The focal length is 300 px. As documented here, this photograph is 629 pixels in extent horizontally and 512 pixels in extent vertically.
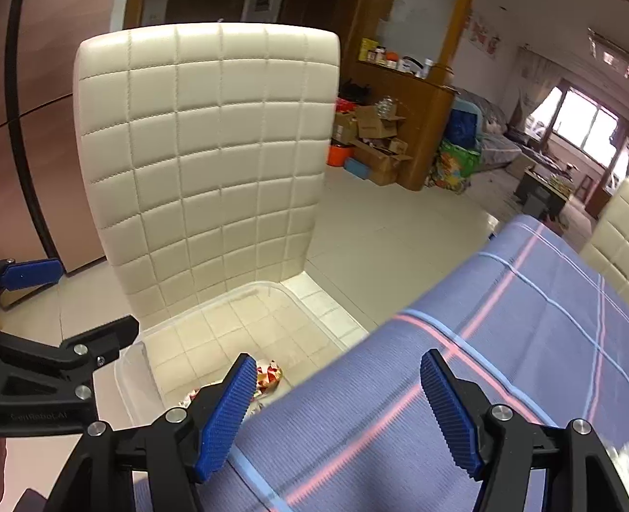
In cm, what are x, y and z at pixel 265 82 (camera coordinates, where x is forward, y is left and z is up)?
(36.0, 7.2, 24.3)

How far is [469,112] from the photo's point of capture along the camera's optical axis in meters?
2.101

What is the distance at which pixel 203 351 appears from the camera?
0.478 meters

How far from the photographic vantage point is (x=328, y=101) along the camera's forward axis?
1.396 feet

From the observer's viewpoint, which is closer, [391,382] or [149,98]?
[391,382]

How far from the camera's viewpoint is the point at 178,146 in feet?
1.108

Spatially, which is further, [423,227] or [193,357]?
[423,227]

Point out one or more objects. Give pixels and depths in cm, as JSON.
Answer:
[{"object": "blue tablecloth", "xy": [531, 336], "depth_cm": 21.3}]

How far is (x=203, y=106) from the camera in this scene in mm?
331

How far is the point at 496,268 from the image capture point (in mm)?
284

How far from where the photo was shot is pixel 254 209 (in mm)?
475

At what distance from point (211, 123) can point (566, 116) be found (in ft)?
20.160

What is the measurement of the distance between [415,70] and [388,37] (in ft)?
1.493

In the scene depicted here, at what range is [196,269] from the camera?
0.470 m

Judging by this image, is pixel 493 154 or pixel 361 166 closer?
pixel 361 166

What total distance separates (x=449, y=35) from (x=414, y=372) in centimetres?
226.8

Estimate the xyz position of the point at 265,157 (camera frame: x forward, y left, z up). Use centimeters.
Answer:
(42.9, 7.5, 15.0)

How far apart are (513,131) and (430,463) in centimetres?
600.3
